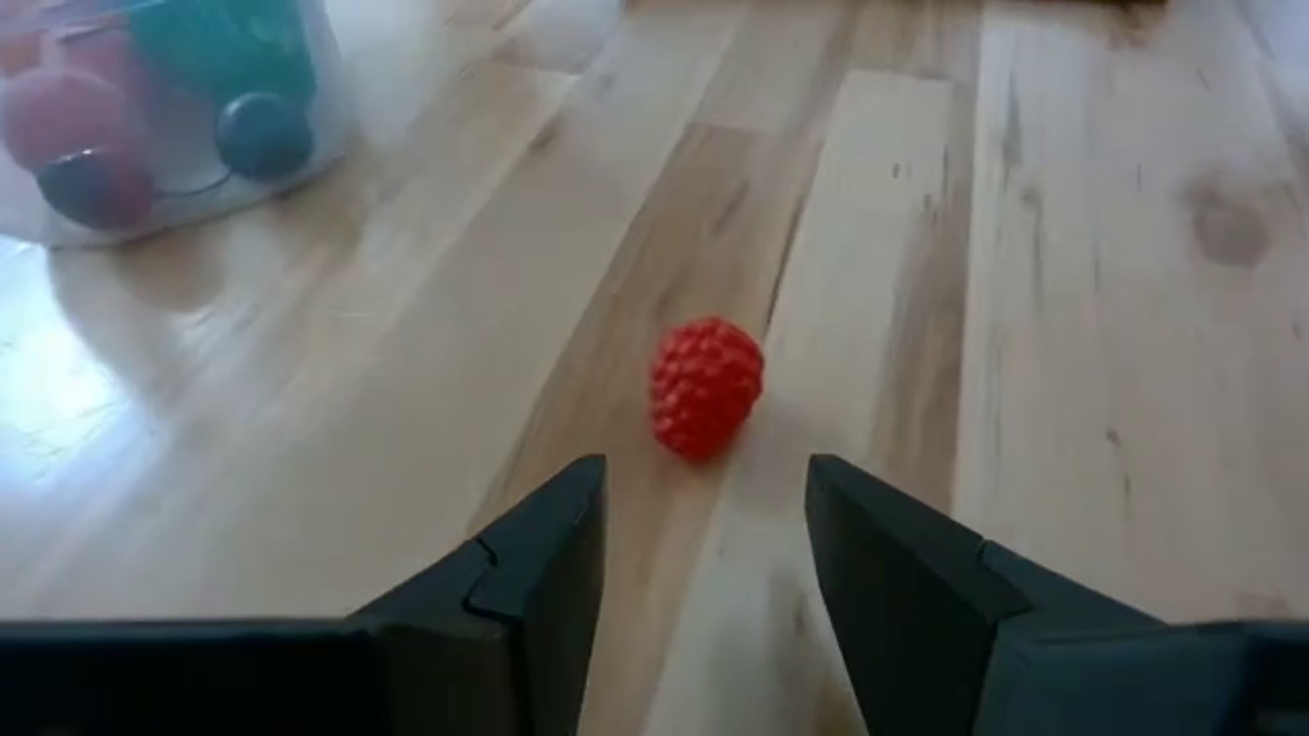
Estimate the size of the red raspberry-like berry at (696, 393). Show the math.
True size ≈ 2.7 cm
Opposite edges: (667, 446), (734, 326)
Size in the image = √((734 − 667)² + (446 − 326)²) = 137 px
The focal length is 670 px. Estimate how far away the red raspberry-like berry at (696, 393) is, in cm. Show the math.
Depth = focal length × true size / size in the image = 670 × 2.7 / 137 = 13.2 cm
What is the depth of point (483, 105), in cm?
22.5
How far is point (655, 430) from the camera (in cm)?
13.1
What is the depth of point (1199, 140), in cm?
20.0
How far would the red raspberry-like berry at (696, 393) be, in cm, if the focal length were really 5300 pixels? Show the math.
Depth = focal length × true size / size in the image = 5300 × 2.7 / 137 = 104.5 cm
